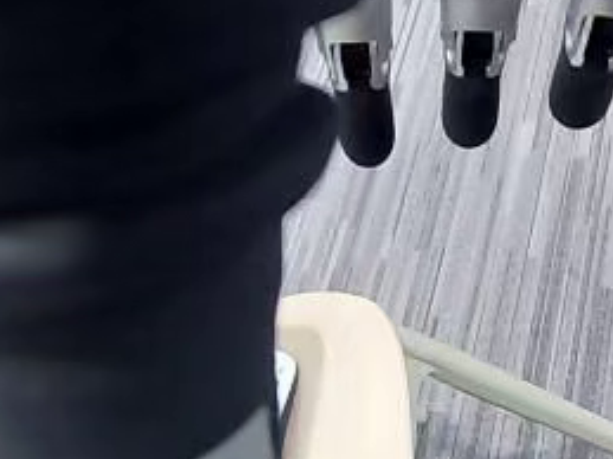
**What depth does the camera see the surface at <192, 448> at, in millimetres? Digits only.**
69

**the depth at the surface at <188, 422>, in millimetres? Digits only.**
67

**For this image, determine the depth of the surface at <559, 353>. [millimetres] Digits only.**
857

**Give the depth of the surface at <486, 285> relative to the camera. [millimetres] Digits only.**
1030

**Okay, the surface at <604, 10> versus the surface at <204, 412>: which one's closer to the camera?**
surface at <204, 412>

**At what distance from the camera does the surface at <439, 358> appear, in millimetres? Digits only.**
462

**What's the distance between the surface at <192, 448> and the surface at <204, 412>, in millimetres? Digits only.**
3

